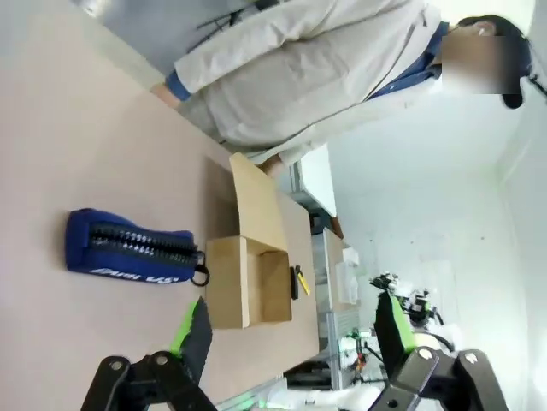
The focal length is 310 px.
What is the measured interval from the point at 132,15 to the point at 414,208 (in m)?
3.196

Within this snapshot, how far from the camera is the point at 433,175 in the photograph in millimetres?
3092

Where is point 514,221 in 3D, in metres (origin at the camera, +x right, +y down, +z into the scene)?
(2.593, 0.119, 2.623)

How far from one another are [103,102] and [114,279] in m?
0.287

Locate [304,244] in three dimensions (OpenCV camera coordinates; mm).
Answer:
(119, 134, 1205)

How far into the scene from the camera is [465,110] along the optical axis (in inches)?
83.87

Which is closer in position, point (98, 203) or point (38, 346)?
point (38, 346)

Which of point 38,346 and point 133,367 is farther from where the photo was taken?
point 38,346

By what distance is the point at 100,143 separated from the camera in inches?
16.81

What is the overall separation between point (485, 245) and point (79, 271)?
3561mm

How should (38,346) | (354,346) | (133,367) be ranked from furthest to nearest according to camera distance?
(354,346) > (38,346) > (133,367)

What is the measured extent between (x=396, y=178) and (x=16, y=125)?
11.072 ft

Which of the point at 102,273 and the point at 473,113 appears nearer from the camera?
the point at 102,273

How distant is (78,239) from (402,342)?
1.197ft

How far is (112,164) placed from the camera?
0.446m

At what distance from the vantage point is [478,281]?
2.760m

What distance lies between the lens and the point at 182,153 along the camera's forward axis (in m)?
0.621

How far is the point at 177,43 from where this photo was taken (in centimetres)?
158.4

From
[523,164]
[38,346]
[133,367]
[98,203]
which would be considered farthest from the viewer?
[523,164]

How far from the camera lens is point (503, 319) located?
2520mm

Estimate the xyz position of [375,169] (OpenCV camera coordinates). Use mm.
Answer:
(1046, -425, 3068)

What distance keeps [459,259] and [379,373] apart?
154.4cm

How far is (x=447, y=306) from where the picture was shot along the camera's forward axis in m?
2.854
